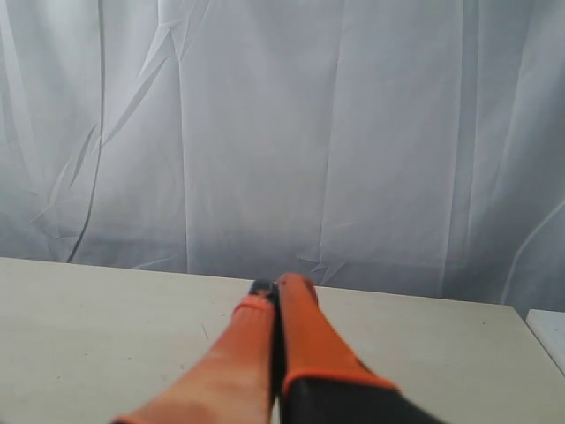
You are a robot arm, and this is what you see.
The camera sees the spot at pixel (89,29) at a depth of 27.2 inches.
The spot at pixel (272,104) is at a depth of 27.9 inches.
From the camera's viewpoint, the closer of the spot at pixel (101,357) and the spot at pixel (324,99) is the spot at pixel (101,357).
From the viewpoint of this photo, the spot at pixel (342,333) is 25.0 inches away.
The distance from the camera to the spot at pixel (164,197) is 30.9 inches.
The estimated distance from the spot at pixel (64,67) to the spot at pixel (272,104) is 13.6 inches.
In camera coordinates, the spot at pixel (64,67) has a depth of 28.1 inches.
